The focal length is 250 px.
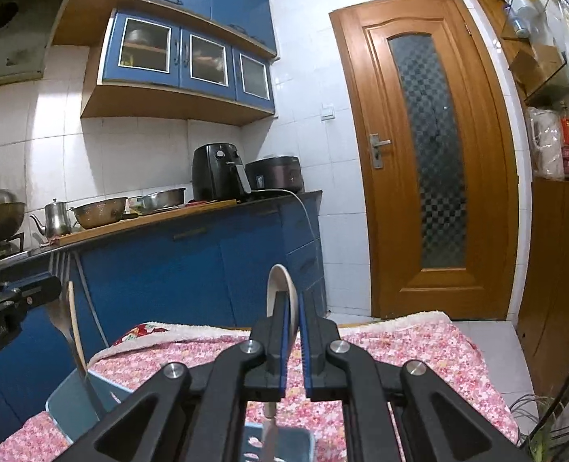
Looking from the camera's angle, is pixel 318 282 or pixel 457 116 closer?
pixel 457 116

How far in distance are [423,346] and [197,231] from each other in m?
0.683

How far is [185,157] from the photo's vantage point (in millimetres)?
1266

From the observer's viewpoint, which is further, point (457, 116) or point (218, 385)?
point (457, 116)

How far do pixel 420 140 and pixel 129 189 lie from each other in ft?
4.696

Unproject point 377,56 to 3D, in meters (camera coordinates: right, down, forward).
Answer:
(0.495, -0.950, 1.037)

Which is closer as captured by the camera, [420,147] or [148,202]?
[148,202]

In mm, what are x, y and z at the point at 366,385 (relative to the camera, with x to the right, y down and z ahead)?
(24, 45, 60)

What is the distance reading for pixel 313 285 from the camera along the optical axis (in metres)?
1.373

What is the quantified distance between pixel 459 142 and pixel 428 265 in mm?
666

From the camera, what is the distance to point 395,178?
3.787 feet

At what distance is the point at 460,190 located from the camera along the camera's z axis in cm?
100.3

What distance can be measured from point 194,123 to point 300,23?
989mm

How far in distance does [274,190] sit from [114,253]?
2.787 ft

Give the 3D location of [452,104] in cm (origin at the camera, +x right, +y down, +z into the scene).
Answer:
(83.9, -64.8, 92.1)

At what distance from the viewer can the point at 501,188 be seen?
0.870 m

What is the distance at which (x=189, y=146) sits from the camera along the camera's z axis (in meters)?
1.287

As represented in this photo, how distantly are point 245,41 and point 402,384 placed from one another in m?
1.590

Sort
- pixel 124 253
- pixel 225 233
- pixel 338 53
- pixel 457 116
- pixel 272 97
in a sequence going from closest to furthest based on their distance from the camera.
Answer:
pixel 124 253, pixel 225 233, pixel 457 116, pixel 338 53, pixel 272 97

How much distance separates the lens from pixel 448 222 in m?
1.065

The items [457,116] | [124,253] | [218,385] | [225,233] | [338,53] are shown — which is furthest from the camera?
[338,53]

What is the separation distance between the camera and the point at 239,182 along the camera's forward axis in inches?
42.48

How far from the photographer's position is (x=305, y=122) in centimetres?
140.0
